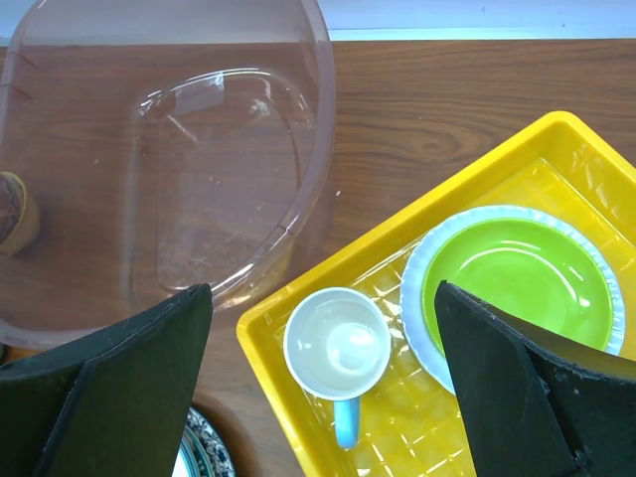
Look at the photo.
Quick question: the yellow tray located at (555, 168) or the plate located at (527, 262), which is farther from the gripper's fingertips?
yellow tray

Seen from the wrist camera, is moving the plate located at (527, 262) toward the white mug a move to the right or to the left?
left

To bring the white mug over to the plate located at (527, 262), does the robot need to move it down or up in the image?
up

